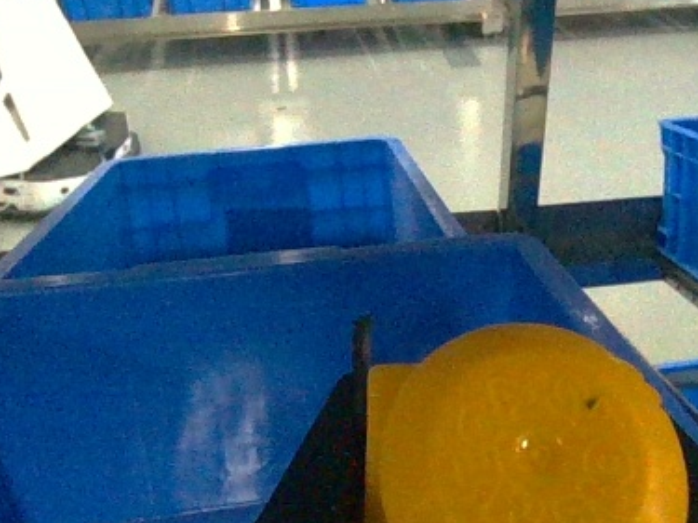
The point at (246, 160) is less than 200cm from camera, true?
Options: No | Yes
Yes
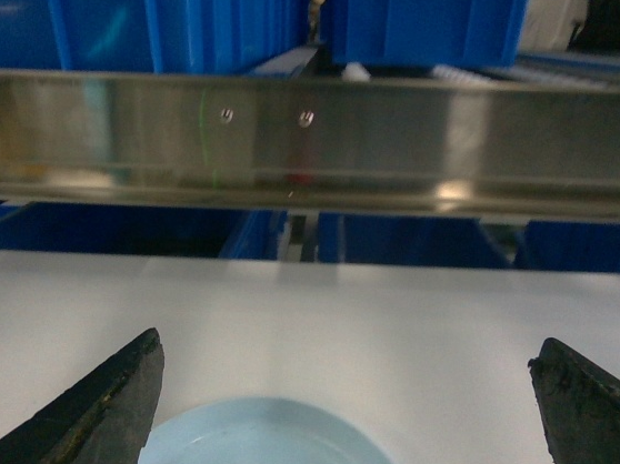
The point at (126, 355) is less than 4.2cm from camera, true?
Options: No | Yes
No
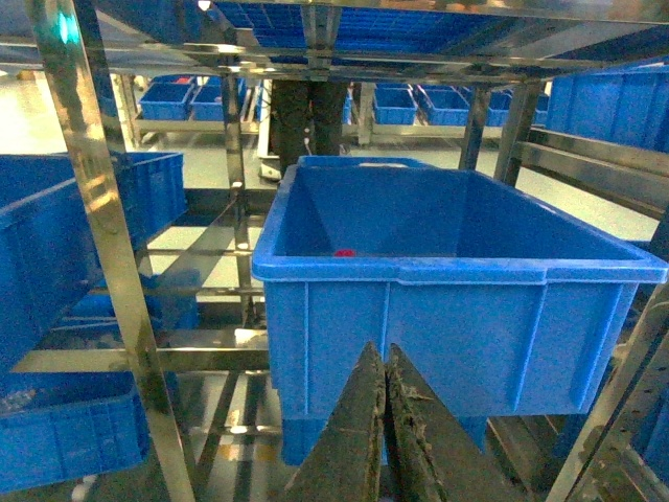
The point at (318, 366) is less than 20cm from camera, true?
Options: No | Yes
No
